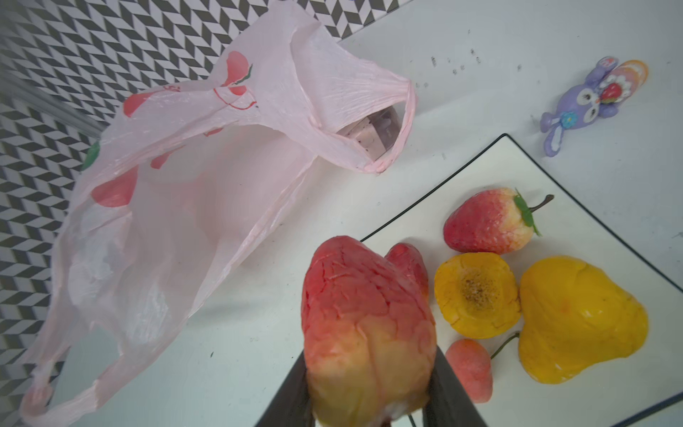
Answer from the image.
If I'm looking through this camera, how far away is the spot at pixel (583, 247)? No need to be exact. 19 cm
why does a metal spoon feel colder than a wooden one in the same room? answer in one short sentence metal conducts heat away from your hand faster than wood does.
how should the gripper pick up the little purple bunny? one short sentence grip it gently around the middle of its body so the ears and limbs don't get bent.
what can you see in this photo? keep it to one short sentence there's a pale pink plastic bag, several red and yellow fruit-like items, a small purple bunny figure and dark gripper fingers.
What is the direct line distance between the spot at pixel (343, 52) and the big strawberry @ (365, 325)? No need to be exact. 19 cm
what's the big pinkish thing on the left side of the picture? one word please bag
